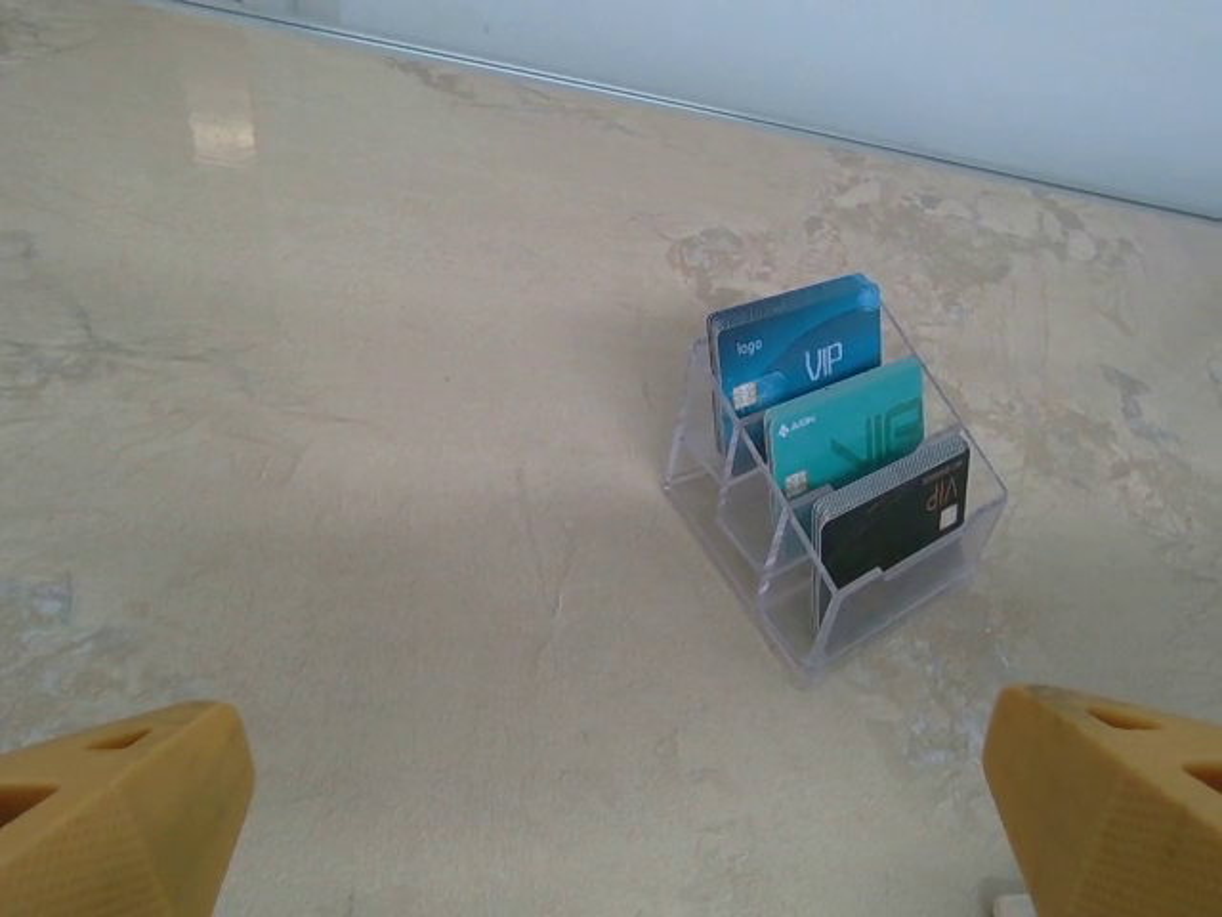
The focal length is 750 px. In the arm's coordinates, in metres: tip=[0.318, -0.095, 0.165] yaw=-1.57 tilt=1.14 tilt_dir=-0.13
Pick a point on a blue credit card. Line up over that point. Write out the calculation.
Blue credit card: pixel (787, 344)
Where the gripper would land: (464, 892)
Offset right in the picture ~ 0.091 m
Offset up in the picture ~ 0.175 m
Picture right, in the arm's axes = (cos(yaw), sin(yaw)) = (cos(-1.57), sin(-1.57)) = (0.001, -1.000)
Picture up, in the arm's axes = (-sin(yaw), cos(yaw)) = (1.000, 0.001)
Move = offset right * picture right + offset up * picture up = 0.091 * (0.001, -1.000) + 0.175 * (1.000, 0.001) = (0.175, -0.091) m
New position = tip + move = (0.318, -0.095) + (0.175, -0.091) = (0.493, -0.186) m
Length of the move = sqrt(0.175**2 + (-0.091)**2) = 0.197 m
Lined up already (within 0.02 m)? 0.197 >= 0.02, so no
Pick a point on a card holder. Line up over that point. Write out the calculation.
Card holder: pixel (816, 621)
Where the gripper would land: (464, 892)
Offset right in the picture ~ 0.113 m
Offset up in the picture ~ 0.087 m
Picture right, in the arm's axes = (cos(yaw), sin(yaw)) = (cos(-1.57), sin(-1.57)) = (0.001, -1.000)
Picture up, in the arm's axes = (-sin(yaw), cos(yaw)) = (1.000, 0.001)
Move = offset right * picture right + offset up * picture up = 0.113 * (0.001, -1.000) + 0.087 * (1.000, 0.001) = (0.087, -0.113) m
New position = tip + move = (0.318, -0.095) + (0.087, -0.113) = (0.405, -0.208) m
Length of the move = sqrt(0.087**2 + (-0.113)**2) = 0.143 m
Lined up already (within 0.02 m)? 0.143 >= 0.02, so no
